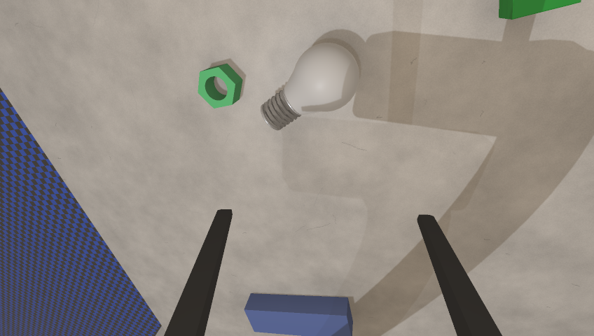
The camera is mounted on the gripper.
> How far off is the bulb at [314, 85] from the nut at [211, 90]?
approximately 0.108 m
> Does the camera see the block at [300, 315] from a shorter distance than pixel [569, 54]?
no
> Check which of the nut at [211, 90] and the bulb at [314, 85] is farther from the camera.
the nut
> Estimate how far the block at [300, 315] lies from pixel [532, 53] in the physical scene.
approximately 0.349 m
> Say which is more distant from the camera: pixel [300, 280] or pixel [370, 15].
pixel [300, 280]
> Pixel [66, 61] is how far from the camera?
approximately 0.282 m
> Given pixel [388, 36] and pixel [91, 59], return the one closer to the camera.
pixel [388, 36]
> Camera-to-pixel [532, 53] range?
approximately 0.199 m
